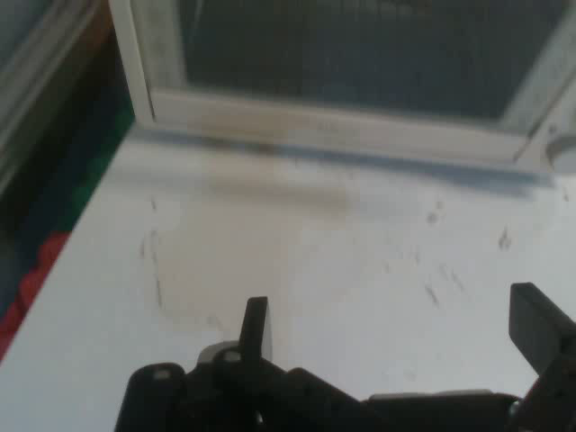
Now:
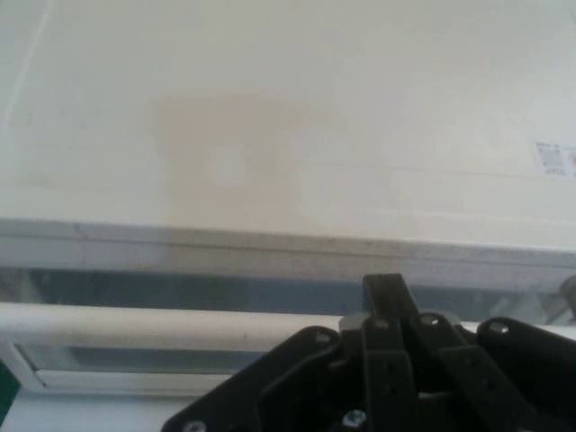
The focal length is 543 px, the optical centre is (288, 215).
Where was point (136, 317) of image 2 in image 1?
out of view
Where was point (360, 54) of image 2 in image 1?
out of view
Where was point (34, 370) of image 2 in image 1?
[149, 89]
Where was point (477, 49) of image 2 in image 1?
out of view
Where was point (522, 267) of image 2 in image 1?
out of view
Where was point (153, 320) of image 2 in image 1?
out of view
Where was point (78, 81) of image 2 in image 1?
out of view
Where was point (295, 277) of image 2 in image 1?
out of view
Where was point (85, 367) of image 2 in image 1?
[191, 91]
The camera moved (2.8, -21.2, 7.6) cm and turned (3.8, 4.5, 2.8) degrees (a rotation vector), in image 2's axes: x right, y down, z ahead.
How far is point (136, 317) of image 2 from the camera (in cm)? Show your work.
Same point in image 1: out of view, so can't triangulate
Depth by eye ≈ 28.1 cm
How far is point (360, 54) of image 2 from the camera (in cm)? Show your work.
Same point in image 1: out of view, so can't triangulate
Depth by eye ≈ 40.1 cm
